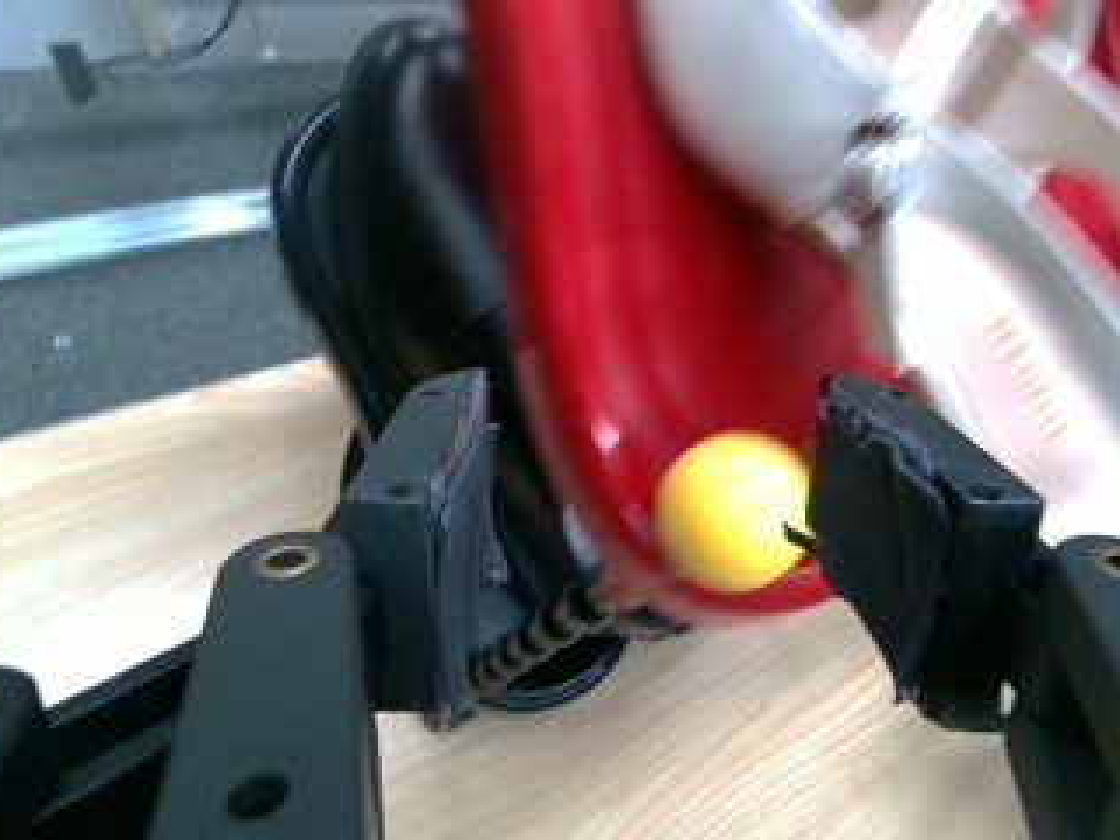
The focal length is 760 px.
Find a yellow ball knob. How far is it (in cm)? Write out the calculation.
Pixel: (733, 512)
Endpoints: (731, 432), (731, 593)
Size in pixels = 593 - 432 = 161 px
Actual size: about 3.3 cm
Distance from the camera = focal length * actual size / size in pixels = 760 * 3.3 / 161 = 15.6 cm
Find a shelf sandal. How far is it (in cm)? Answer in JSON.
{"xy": [992, 278], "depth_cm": 14.5}
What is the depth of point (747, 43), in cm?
15.5
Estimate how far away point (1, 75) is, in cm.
129.5
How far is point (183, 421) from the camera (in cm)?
47.0
